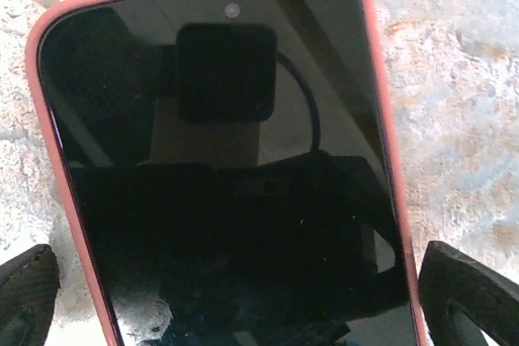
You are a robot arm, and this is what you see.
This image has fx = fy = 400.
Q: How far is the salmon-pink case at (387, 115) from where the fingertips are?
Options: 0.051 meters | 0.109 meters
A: 0.051 meters
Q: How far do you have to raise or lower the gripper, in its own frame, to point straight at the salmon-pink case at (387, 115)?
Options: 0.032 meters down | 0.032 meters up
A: 0.032 meters up
